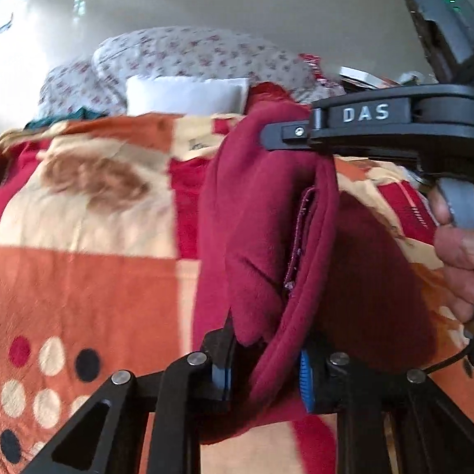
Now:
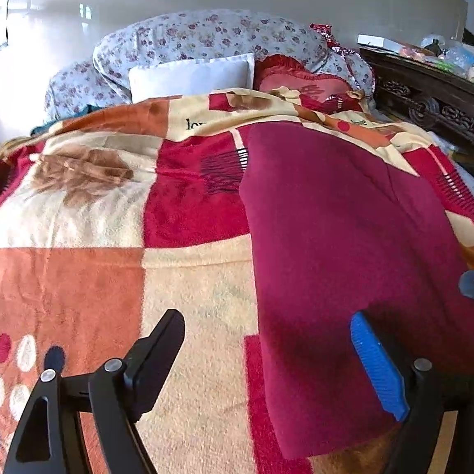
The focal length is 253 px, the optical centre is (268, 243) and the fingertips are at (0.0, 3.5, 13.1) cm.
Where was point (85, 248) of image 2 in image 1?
[116, 255]
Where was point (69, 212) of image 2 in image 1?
[97, 219]
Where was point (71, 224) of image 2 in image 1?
[100, 230]
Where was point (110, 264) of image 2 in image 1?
[143, 273]
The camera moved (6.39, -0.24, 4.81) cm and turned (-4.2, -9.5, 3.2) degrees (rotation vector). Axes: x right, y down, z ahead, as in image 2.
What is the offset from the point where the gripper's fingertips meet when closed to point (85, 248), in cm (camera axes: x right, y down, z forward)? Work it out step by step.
Match in image 1: (116, 255)
Lens distortion: too large to triangulate
Estimated depth ≈ 20.4 cm
Right of the camera ≈ -18.2 cm
Down from the camera ≈ 0.4 cm
From the fingertips = (right, down, depth) - fingertips = (-18.2, 0.4, 20.4) - (0.0, 3.5, 13.1) = (-18.2, -3.1, 7.3) cm
If I closed now, would that point be between the fingertips? no
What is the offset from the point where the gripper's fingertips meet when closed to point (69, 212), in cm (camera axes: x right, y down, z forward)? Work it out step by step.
Match in image 1: (97, 219)
Lens distortion: too large to triangulate
Estimated depth ≈ 21.1 cm
Right of the camera ≈ -21.7 cm
Down from the camera ≈ -3.4 cm
From the fingertips = (right, down, depth) - fingertips = (-21.7, -3.4, 21.1) - (0.0, 3.5, 13.1) = (-21.7, -6.9, 8.0) cm
If I closed now, would that point be between the fingertips? no
